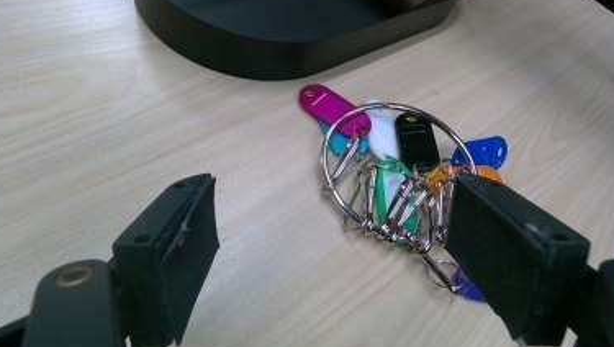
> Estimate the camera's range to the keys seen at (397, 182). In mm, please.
Roughly 192 millimetres.
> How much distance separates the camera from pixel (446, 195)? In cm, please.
Roughly 19.7 centimetres.
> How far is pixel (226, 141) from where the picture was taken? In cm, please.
Roughly 18.3 centimetres.
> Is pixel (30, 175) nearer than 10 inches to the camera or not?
Yes.
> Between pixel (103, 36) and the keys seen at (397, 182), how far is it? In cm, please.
Roughly 18.2 centimetres.
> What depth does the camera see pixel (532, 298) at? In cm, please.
Roughly 6.9 centimetres.
